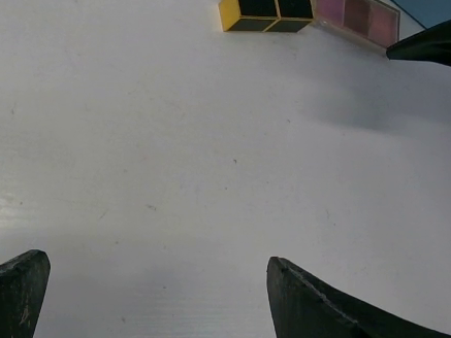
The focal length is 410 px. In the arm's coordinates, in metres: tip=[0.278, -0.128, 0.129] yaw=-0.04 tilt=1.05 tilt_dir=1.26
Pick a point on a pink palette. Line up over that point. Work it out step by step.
Pink palette: at (347, 10)
Spot straight below the gripper: (81, 262)
Offset right in the picture ≈ 0.225 m
Offset up in the picture ≈ 0.226 m
Picture right, in the arm's axes = (cos(yaw), sin(yaw)) = (cos(-0.04), sin(-0.04)) = (0.999, -0.040)
Picture up, in the arm's axes = (-sin(yaw), cos(yaw)) = (0.040, 0.999)
Move = offset right × picture right + offset up × picture up = 0.225 × (0.999, -0.040) + 0.226 × (0.040, 0.999) = (0.234, 0.217) m
Goal = tip + move = (0.278, -0.128) + (0.234, 0.217) = (0.512, 0.089) m
Distance to move = √(0.234² + 0.217²) = 0.319 m
Already lined up (within 0.02 m)? 0.319 ≥ 0.02, so no
